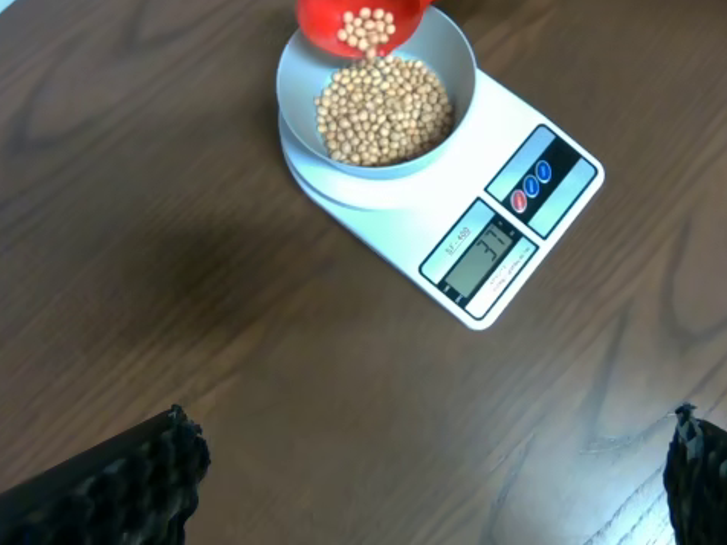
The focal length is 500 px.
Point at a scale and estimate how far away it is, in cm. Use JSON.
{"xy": [463, 222], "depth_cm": 34.2}
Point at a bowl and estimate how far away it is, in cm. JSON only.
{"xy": [437, 46], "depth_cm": 32.5}
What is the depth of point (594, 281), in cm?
35.5
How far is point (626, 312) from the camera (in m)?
0.351
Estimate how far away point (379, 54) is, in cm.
27.8
